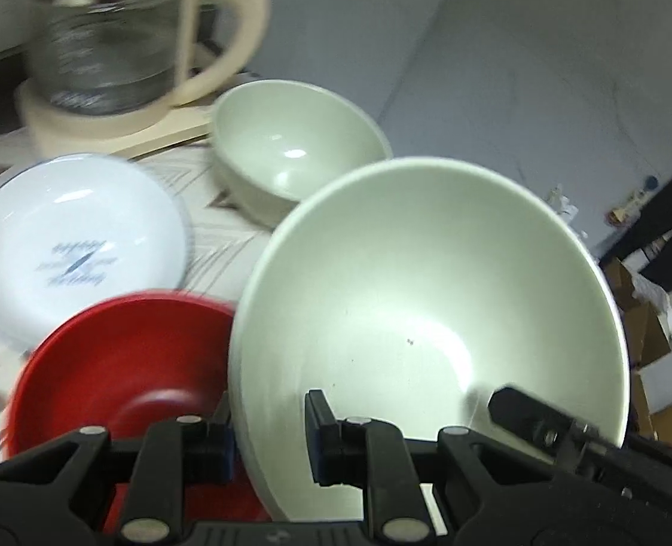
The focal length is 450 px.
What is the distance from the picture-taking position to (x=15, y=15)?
32.2 centimetres

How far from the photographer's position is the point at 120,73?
0.30 m

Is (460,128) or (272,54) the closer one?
(272,54)

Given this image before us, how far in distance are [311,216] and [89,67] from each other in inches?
10.10

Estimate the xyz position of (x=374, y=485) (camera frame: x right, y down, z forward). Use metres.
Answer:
(0.008, 0.038, 0.073)

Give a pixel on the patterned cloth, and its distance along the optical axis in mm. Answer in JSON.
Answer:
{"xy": [220, 249], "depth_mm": 357}

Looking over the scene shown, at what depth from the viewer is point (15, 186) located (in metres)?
0.29

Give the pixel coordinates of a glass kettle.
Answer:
(119, 27)

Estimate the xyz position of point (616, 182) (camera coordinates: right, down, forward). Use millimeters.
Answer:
(561, -182, 745)

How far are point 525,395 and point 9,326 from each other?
31.6cm

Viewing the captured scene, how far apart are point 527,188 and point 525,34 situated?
33.3 centimetres

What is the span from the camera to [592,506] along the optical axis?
0.199 feet

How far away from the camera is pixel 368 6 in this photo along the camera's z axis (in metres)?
0.72

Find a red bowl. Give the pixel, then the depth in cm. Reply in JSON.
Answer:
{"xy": [119, 368], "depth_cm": 24.4}

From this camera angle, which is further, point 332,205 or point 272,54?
point 272,54

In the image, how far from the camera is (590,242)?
2.745ft

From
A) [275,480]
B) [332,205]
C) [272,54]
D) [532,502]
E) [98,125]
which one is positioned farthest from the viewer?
[272,54]

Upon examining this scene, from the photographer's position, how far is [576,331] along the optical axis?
176 millimetres

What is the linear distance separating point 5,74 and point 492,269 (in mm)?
501

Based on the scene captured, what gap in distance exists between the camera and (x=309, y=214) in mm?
157
